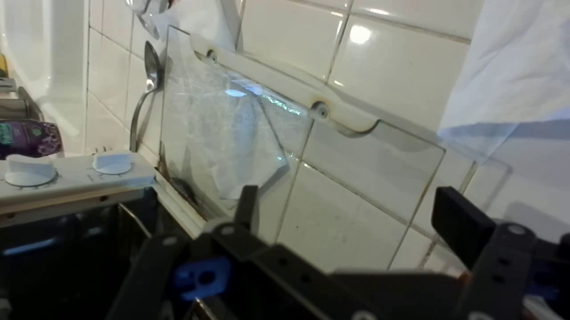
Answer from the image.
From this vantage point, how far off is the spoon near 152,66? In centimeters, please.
about 39.2 cm
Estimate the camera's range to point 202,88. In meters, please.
about 0.309 m
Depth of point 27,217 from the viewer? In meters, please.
about 0.303 m
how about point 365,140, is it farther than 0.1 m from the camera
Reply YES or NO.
YES
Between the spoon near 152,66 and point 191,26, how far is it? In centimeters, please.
about 10.2 cm
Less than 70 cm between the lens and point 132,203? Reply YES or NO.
YES
